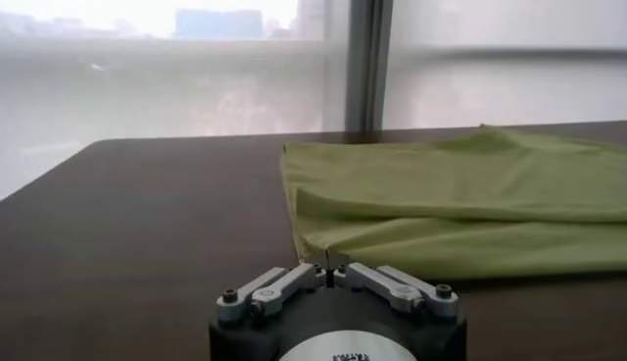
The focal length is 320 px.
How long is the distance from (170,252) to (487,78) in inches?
34.15

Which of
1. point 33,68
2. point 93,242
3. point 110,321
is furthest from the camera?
point 33,68

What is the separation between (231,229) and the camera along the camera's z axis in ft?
1.04

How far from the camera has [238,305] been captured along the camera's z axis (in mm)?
151

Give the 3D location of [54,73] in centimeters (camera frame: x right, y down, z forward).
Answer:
(-53.4, -22.2, 65.3)

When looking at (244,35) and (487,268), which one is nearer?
(487,268)

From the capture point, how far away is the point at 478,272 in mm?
252

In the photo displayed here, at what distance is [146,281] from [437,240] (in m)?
0.24

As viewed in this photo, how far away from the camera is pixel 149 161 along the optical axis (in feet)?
1.56

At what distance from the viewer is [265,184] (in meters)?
0.41

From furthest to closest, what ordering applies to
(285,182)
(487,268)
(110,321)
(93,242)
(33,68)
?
(33,68)
(285,182)
(93,242)
(487,268)
(110,321)

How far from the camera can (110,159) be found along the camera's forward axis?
478 millimetres

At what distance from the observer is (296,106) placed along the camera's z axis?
30.32 inches

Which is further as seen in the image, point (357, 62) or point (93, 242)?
point (357, 62)

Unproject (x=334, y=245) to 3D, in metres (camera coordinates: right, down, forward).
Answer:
(0.017, 0.056, 0.283)

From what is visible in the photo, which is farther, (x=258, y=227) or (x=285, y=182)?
(x=285, y=182)

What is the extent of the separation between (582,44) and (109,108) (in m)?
1.18

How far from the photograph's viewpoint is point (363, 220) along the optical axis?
1.053 ft

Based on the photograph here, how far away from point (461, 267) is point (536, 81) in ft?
2.78

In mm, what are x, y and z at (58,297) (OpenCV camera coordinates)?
(-183, 82, 227)

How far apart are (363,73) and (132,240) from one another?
2.051 ft

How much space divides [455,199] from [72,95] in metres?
0.77

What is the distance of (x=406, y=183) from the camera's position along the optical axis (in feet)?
1.32
